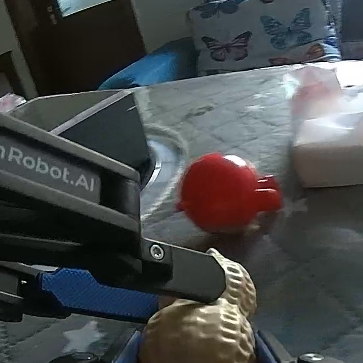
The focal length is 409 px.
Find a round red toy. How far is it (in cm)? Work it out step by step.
Pixel: (224, 200)
Endpoints: (184, 172), (260, 216)
Size in pixels = √((260 - 184)² + (216 - 172)²) = 88 px
Real size ≈ 5.1 cm
Distance = focal length × real size / size in pixels = 409 × 5.1 / 88 = 23.7 cm
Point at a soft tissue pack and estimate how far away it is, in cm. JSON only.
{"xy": [355, 149], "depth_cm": 24.0}
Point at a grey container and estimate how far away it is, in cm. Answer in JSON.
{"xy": [98, 123], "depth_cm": 32.8}
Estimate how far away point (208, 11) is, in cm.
152.8
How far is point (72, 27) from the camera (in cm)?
225.3
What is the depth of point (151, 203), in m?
0.314
